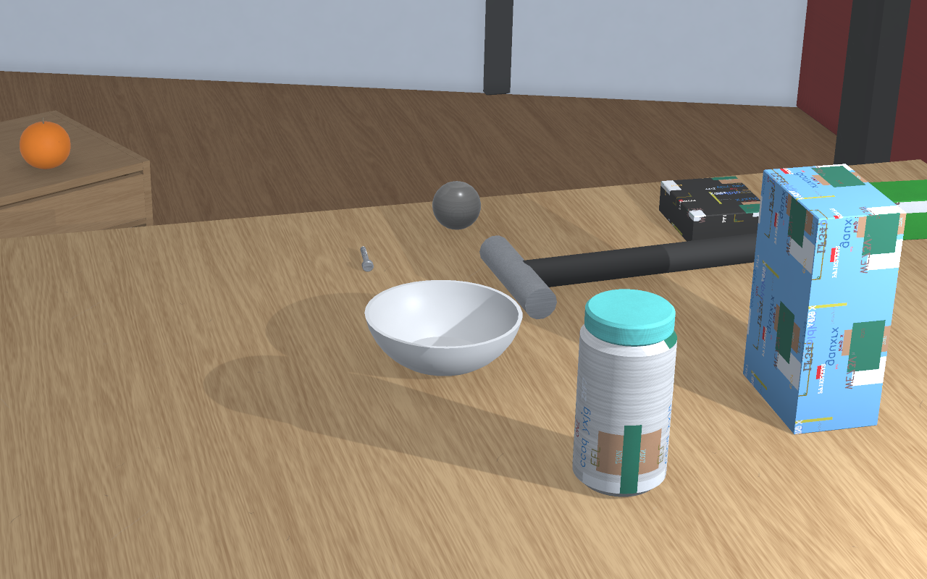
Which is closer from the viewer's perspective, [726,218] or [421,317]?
[421,317]

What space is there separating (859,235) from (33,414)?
583mm

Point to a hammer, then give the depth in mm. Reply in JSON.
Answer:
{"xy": [605, 265], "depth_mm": 1453}

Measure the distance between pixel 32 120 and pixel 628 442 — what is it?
2.172 meters

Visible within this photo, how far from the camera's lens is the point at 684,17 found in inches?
184.72

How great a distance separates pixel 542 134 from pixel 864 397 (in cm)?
332.5

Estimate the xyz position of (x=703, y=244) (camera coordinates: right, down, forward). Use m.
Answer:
(0.201, -0.038, 1.483)

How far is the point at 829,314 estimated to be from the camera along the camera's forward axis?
1.206 metres

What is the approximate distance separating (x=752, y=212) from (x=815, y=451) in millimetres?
365

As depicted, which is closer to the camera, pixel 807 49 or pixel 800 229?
pixel 800 229

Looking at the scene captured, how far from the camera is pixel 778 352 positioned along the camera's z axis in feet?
4.114

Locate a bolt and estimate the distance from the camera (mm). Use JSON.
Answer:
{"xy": [366, 262], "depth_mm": 1472}

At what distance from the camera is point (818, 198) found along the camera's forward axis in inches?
47.43

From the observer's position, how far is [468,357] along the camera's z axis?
4.176 feet

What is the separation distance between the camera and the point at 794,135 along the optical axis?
4.566 m

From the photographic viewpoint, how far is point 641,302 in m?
1.137

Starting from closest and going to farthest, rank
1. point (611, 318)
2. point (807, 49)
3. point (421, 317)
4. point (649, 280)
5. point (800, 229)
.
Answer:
point (611, 318), point (800, 229), point (421, 317), point (649, 280), point (807, 49)

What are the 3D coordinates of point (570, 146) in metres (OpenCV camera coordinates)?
(0.269, -0.360, 4.454)

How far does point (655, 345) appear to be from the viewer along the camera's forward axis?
111.7 centimetres
